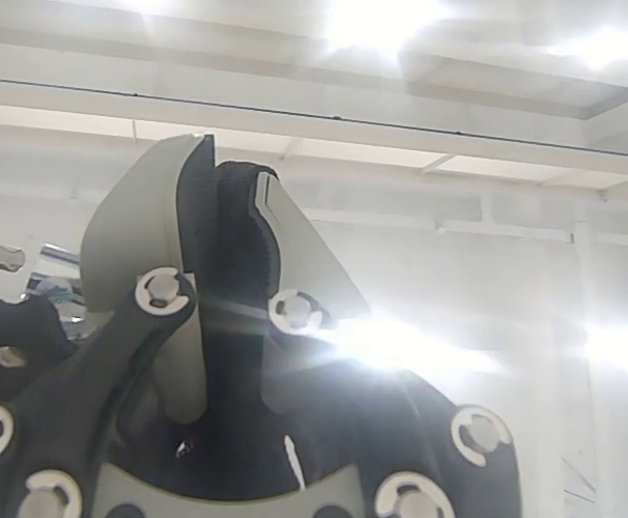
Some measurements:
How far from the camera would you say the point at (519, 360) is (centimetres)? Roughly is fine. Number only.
494
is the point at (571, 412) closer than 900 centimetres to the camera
Yes.
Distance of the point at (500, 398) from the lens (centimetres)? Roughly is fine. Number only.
481
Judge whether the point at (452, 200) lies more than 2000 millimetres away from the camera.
Yes.
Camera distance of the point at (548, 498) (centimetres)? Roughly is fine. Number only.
464
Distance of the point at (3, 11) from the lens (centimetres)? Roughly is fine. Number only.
406
